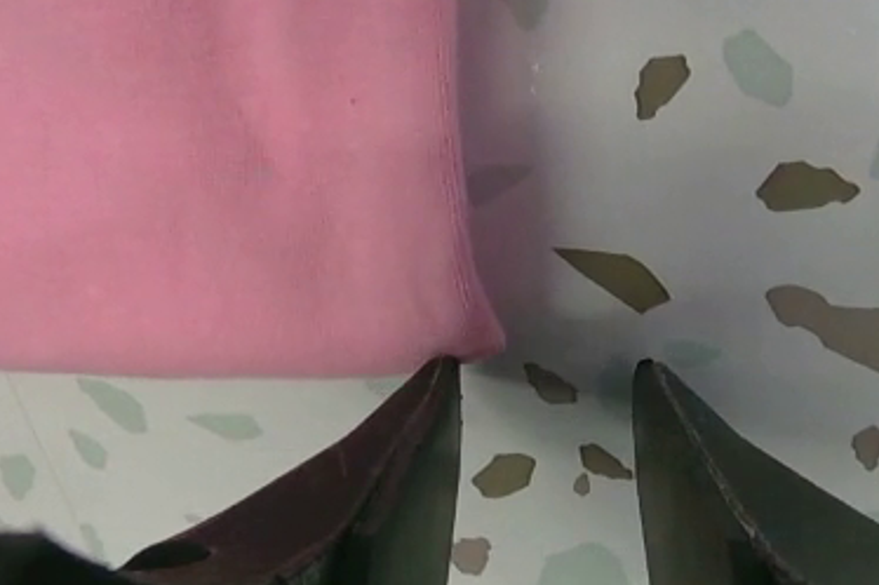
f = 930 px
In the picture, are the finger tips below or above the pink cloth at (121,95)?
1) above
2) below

2

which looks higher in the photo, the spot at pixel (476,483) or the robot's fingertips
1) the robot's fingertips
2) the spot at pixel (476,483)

1

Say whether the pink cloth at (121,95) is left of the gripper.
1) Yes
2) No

1

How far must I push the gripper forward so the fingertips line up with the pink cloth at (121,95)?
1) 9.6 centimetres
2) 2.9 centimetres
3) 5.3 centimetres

2

